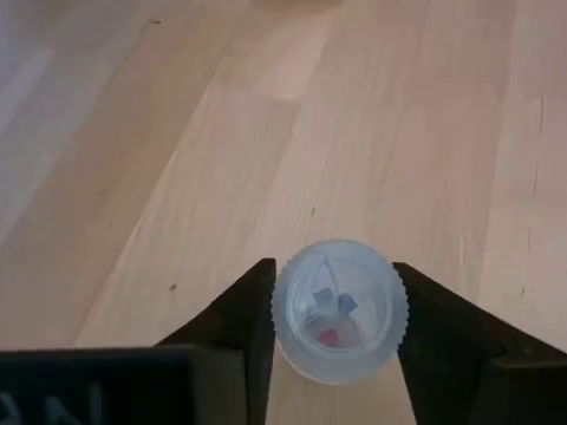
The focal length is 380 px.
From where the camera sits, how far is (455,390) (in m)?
0.063

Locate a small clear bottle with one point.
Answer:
(339, 312)

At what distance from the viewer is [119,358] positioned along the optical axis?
0.037 meters

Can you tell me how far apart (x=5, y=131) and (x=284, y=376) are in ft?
0.565

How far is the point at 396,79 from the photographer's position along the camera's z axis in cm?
19.3

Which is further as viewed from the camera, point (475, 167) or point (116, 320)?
point (475, 167)

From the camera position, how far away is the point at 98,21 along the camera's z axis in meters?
0.216

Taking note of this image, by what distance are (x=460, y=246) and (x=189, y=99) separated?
0.472 feet

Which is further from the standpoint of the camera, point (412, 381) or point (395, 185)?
point (395, 185)

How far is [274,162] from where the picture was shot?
0.579ft

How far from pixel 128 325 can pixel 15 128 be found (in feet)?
0.378

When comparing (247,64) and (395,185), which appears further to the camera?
(247,64)

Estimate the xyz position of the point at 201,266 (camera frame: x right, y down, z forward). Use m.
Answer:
(-0.033, 0.022, 0.159)

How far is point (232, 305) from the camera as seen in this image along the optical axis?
0.078m

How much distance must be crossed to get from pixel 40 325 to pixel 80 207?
50 millimetres

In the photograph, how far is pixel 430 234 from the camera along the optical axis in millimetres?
158

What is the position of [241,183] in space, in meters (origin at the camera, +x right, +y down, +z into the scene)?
(-0.018, -0.013, 0.173)

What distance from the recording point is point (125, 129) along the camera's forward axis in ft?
0.612
